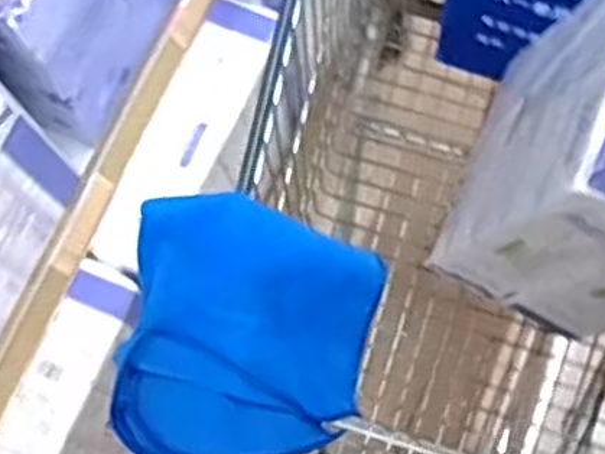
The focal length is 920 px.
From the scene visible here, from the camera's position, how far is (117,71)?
0.938m

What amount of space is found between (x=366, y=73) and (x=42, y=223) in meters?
0.399

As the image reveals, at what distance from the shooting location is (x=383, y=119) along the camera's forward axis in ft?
3.434

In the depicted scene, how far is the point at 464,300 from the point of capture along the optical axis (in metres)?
0.964

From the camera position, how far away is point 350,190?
1.031 metres

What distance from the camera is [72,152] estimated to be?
93.9 cm

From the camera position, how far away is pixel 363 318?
0.657 m

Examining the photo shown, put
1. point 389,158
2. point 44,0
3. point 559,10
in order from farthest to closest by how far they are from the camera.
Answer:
point 389,158, point 559,10, point 44,0

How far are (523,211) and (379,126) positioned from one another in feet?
1.046

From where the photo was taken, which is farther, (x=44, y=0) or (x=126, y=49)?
(x=126, y=49)

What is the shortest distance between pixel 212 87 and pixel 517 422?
0.508 meters

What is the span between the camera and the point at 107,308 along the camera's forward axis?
1.030 m

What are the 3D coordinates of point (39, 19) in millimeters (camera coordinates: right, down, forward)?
(-210, -166, 749)

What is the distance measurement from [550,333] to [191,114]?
18.72 inches

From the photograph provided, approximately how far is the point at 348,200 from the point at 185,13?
0.273 meters

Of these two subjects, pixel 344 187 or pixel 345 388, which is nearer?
pixel 345 388

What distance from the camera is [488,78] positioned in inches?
40.90

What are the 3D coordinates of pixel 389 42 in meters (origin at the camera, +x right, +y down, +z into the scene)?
(0.101, -0.213, 1.062)

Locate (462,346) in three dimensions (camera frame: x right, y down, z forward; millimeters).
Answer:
(168, 125, 952)

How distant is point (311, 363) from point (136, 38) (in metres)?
0.448

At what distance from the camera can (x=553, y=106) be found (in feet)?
2.625

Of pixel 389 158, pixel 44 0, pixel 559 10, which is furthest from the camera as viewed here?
pixel 389 158
